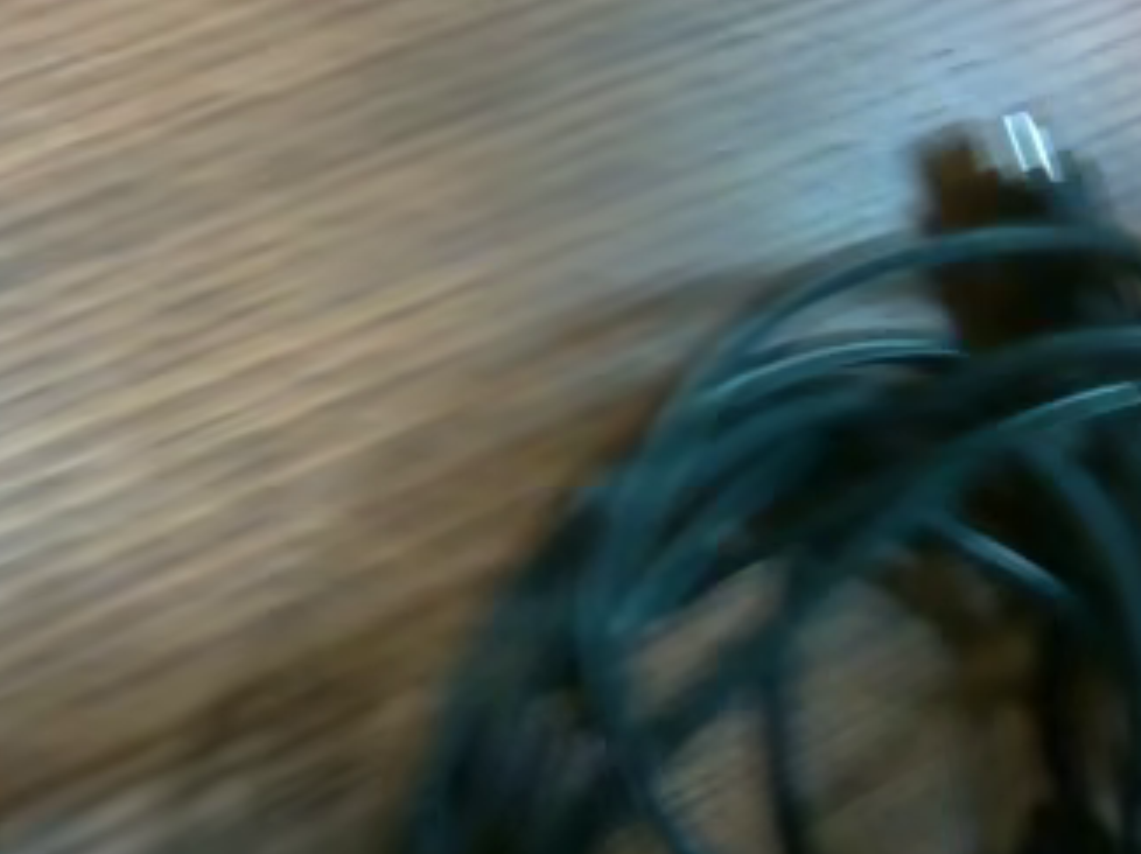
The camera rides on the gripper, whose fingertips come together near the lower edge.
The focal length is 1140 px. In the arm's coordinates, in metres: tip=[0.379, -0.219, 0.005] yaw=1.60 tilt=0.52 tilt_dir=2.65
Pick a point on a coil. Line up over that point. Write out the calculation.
Coil: at (985, 617)
Going straight down, the gripper lands at: (442, 792)
Offset right in the picture ≈ 0.064 m
Offset up in the picture ≈ 0.014 m
Picture right, in the arm's axes = (cos(yaw), sin(yaw)) = (cos(1.60), sin(1.60)) = (-0.029, 1.000)
Picture up, in the arm's axes = (-sin(yaw), cos(yaw)) = (-1.000, -0.029)
Move = offset right · picture right + offset up · picture up = 0.064 · (-0.029, 1.000) + 0.014 · (-1.000, -0.029) = (-0.016, 0.064) m
New position = tip + move = (0.379, -0.219) + (-0.016, 0.064) = (0.363, -0.155) m
Distance to move = √((-0.016)² + 0.064²) = 0.066 m
Lined up before the move (within 0.02 m)? 0.066 ≥ 0.02, so no
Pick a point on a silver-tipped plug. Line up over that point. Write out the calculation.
Silver-tipped plug: at (1034, 152)
Going straight down, the gripper lands at: (442, 792)
Offset right in the picture ≈ 0.069 m
Offset up in the picture ≈ 0.068 m
Picture right, in the arm's axes = (cos(yaw), sin(yaw)) = (cos(1.60), sin(1.60)) = (-0.029, 1.000)
Picture up, in the arm's axes = (-sin(yaw), cos(yaw)) = (-1.000, -0.029)
Move = offset right · picture right + offset up · picture up = 0.069 · (-0.029, 1.000) + 0.068 · (-1.000, -0.029) = (-0.070, 0.067) m
New position = tip + move = (0.379, -0.219) + (-0.070, 0.067) = (0.309, -0.152) m
Distance to move = √((-0.070)² + 0.067²) = 0.097 m
Lined up before the move (within 0.02 m)? 0.097 ≥ 0.02, so no
